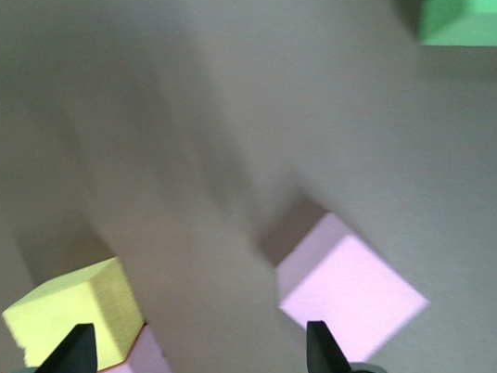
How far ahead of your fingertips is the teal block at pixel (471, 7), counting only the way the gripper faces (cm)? 4.2 centimeters
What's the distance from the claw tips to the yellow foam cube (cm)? 9.6 centimeters
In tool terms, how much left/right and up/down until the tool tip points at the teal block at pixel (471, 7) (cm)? 14.2 centimeters to the right, 15.5 centimeters up
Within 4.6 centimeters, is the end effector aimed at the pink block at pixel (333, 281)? nope
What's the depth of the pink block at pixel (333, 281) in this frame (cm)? 20.5 centimeters
